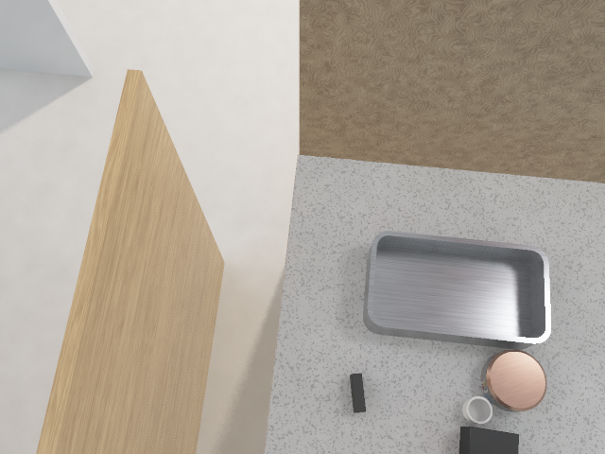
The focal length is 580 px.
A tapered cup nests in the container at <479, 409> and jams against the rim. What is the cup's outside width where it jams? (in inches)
1.2in

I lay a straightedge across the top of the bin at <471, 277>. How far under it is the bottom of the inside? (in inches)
2.1in

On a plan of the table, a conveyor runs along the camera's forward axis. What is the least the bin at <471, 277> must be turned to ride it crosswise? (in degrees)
6°

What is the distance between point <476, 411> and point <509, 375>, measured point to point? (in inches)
2.8in

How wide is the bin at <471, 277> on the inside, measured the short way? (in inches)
5.1in

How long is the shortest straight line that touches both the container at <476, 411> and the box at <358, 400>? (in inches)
5.5in

